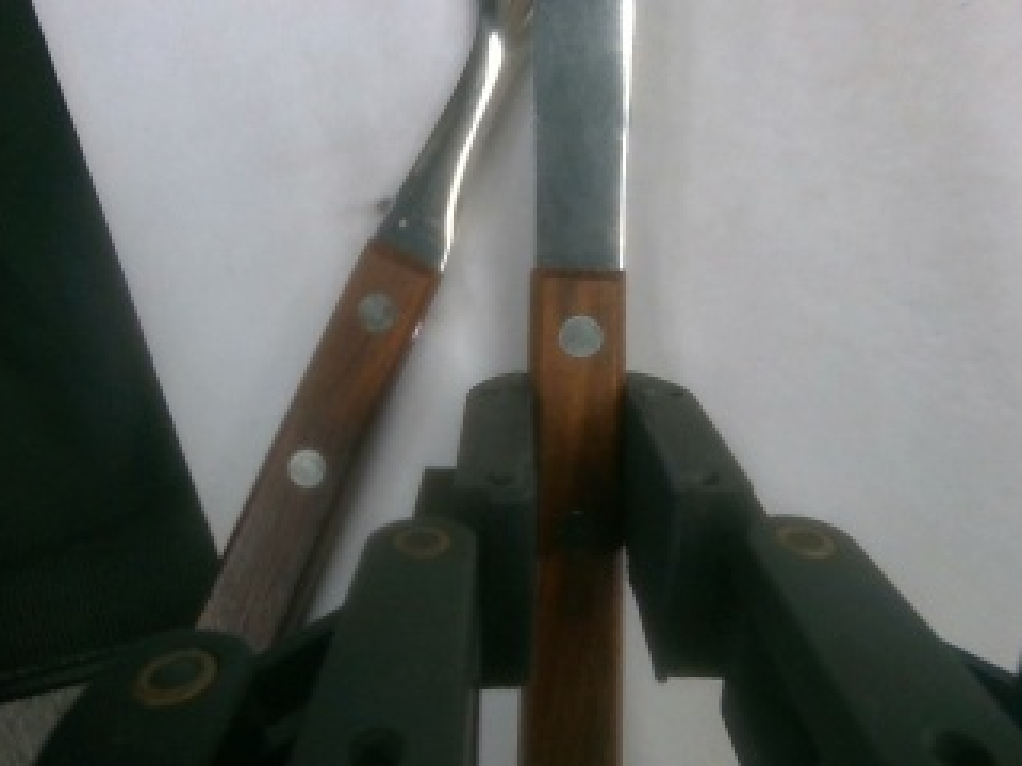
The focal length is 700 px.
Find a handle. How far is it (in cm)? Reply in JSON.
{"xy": [276, 550], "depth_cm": 11.3}
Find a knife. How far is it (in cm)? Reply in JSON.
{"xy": [563, 298], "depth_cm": 8.3}
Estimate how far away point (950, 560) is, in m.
0.129
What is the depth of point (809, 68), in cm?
12.4
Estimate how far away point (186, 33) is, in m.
0.116
